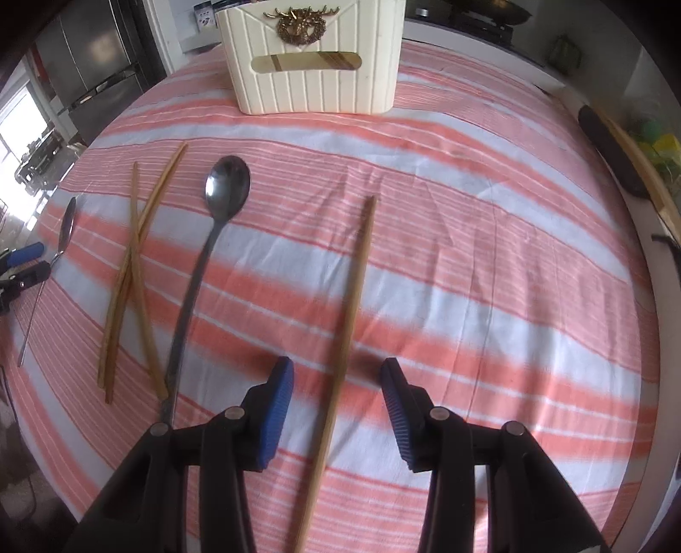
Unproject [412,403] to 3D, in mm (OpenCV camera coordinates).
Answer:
(27, 38, 83)

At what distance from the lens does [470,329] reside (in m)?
0.129

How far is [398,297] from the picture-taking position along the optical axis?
5.40 inches

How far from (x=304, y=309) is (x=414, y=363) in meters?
0.063

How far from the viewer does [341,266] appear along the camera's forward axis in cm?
14.4

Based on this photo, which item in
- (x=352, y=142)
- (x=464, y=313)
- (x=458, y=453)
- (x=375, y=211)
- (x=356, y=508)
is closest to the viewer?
(x=458, y=453)

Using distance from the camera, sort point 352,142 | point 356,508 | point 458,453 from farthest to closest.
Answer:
1. point 352,142
2. point 356,508
3. point 458,453

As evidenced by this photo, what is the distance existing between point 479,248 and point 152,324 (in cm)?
21.1

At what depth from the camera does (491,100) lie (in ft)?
0.754

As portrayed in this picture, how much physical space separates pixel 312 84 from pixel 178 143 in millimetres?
145

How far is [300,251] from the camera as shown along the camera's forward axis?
148 mm

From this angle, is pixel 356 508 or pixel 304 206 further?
pixel 304 206

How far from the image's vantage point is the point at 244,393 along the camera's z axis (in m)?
0.119

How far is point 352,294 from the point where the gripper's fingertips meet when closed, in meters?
0.038

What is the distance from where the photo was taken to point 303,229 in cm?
15.4

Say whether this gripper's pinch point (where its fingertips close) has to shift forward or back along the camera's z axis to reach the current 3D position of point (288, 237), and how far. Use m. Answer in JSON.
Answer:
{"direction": "forward", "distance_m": 0.023}

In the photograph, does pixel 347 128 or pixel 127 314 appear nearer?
pixel 127 314

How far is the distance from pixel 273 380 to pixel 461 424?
0.237ft

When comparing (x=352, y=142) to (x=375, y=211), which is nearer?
(x=375, y=211)

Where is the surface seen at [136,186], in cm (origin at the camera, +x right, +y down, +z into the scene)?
(-19.0, -10.3, 18.0)

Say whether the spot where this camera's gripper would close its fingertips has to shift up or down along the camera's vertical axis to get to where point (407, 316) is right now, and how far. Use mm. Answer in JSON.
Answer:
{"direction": "up", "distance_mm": 25}

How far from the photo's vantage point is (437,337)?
0.422 feet

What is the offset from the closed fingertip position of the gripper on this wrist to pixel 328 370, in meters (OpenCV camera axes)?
(-0.005, 0.001, -0.005)

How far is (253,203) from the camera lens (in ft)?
0.533

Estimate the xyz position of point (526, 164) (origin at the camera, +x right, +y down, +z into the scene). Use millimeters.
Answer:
(185, -126, 180)

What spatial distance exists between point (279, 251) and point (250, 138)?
12.8cm
